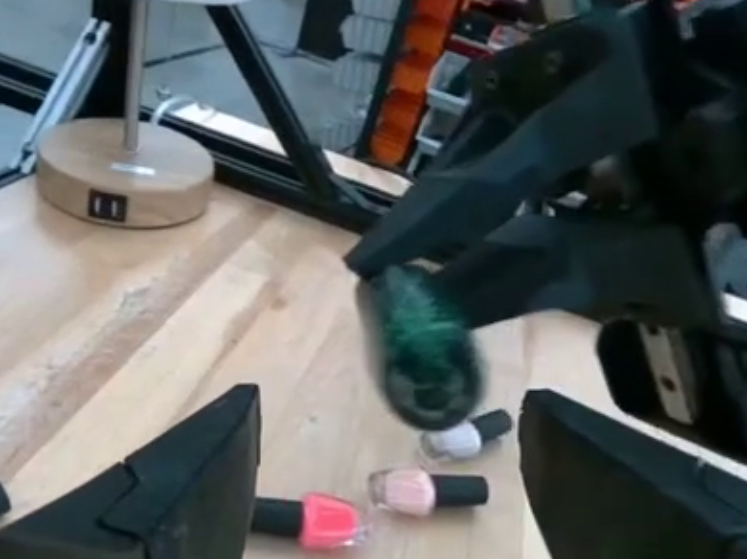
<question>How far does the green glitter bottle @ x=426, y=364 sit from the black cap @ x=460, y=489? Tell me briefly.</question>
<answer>Straight line: 23.1 centimetres.</answer>
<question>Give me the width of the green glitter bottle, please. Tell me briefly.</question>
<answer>roughly 1.9 centimetres</answer>
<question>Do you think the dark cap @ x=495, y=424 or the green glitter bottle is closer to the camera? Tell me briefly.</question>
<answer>The green glitter bottle, by the look of it.</answer>
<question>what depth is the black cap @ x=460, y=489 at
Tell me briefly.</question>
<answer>Maybe 31.9 centimetres.</answer>
